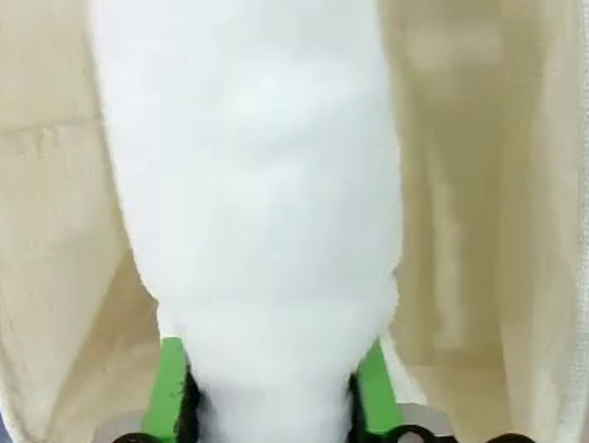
How much farther away does the spot at [471, 154] sit than the spot at [198, 400] in millimetres? Number only.
131
What's the camera depth reading for the spot at [147, 430] in millimetres? Number only.
114
Camera distance of the spot at [174, 166] in millimetres? Number only.
120
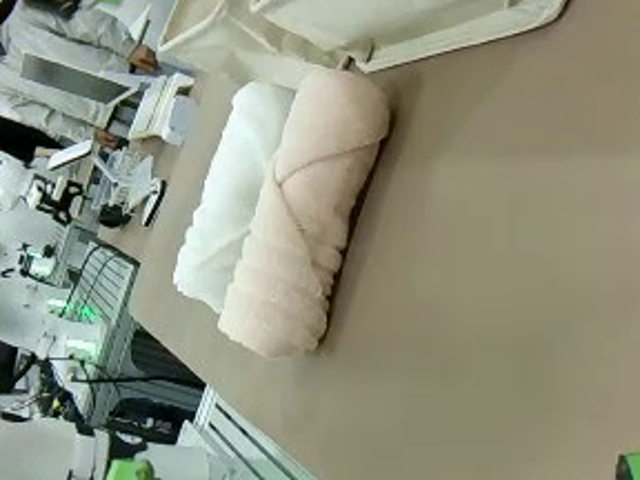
How much farther away does the spot at [152, 103] sit than the spot at [372, 152] in millimetres? Number only.
2104
What's the camera depth reading for the spot at [538, 158] in millimetres? Number only.
435
Camera distance of the spot at [278, 90] in millimetres? Number only.
728
